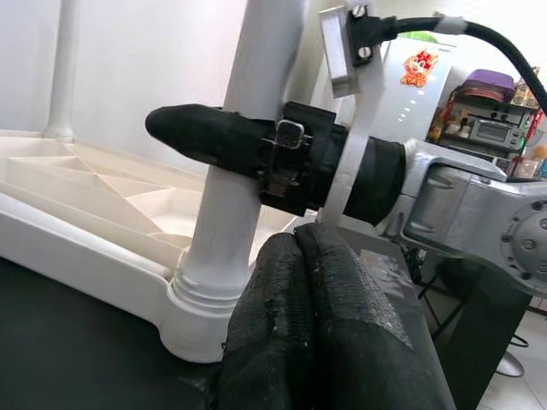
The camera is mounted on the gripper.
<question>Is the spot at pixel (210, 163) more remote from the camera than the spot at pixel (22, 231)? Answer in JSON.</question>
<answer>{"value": false}</answer>
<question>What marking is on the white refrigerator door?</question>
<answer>An orange-red cartoon character sticker</answer>
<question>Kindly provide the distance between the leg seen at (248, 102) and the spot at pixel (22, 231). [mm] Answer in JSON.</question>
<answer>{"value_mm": 213}</answer>
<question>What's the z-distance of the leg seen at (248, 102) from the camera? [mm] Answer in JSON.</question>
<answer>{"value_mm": 197}</answer>
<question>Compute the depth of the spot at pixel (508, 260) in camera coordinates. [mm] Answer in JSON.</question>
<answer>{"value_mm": 181}</answer>
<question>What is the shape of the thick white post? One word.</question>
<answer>Cylindrical</answer>
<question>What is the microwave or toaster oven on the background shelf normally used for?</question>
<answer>It is used for heating or cooking food.</answer>
